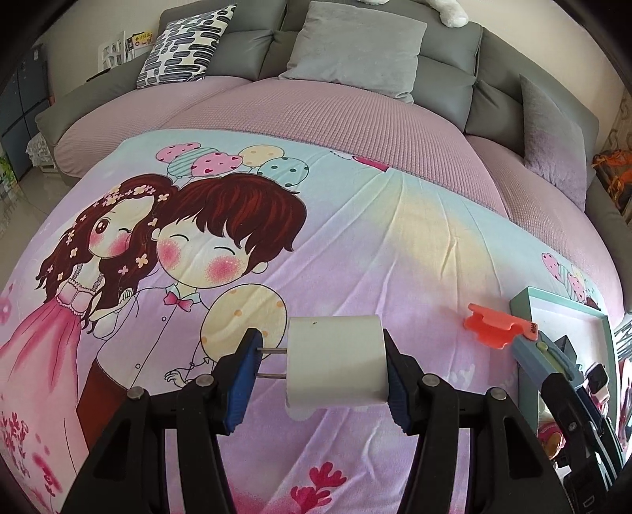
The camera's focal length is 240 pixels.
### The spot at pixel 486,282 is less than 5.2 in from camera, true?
no

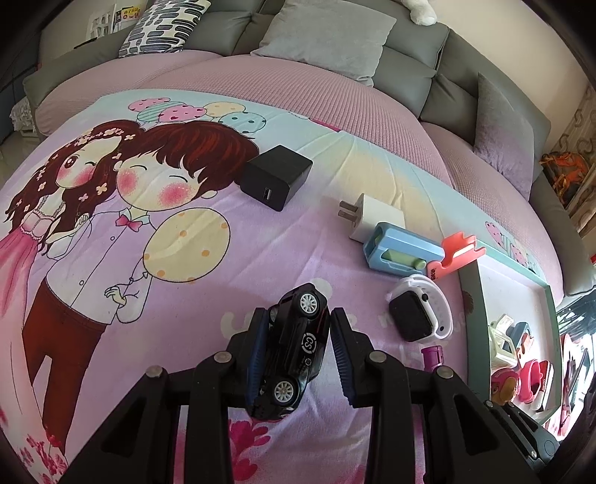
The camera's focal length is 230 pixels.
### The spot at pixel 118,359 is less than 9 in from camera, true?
yes

